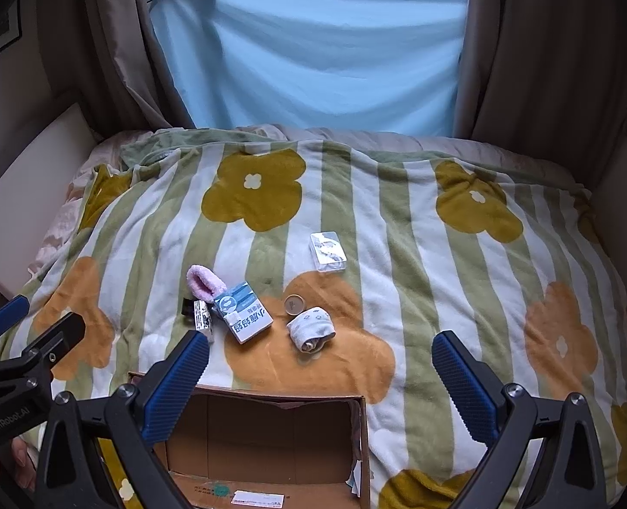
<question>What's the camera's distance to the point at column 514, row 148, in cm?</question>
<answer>76.1 centimetres</answer>
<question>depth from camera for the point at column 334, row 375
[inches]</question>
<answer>14.0 inches</answer>
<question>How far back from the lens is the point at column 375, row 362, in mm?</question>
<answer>363 millimetres</answer>
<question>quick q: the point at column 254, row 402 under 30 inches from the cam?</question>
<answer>Yes</answer>
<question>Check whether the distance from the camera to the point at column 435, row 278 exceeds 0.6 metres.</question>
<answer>No</answer>
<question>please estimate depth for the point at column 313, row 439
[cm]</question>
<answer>30.1 centimetres</answer>
